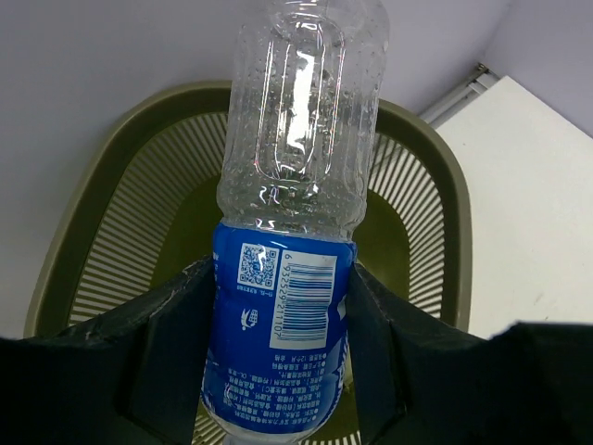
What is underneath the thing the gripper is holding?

An olive-green bin with slotted sides is underneath it.

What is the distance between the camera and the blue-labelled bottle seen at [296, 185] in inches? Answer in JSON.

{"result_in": 5.2}

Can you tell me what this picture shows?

A dark gripper is holding a clear plastic bottle with a blue label above an olive-green slotted bin.

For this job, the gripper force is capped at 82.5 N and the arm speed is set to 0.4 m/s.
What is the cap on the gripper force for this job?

The gripper force is capped at 82.5 N.

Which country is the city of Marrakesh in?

Morocco

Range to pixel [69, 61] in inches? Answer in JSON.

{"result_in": 8.2}

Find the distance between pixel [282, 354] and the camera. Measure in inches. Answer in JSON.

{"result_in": 4.8}

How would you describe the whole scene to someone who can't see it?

Two dark gripper fingers hold a clear plastic bottle, whose blue label has a barcode and a QR code. Behind it is an olive-green bin with slotted sides. A plain white surface is on the right, and the background is greyish-purple.

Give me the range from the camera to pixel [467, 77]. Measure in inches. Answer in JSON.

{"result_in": 24.5}

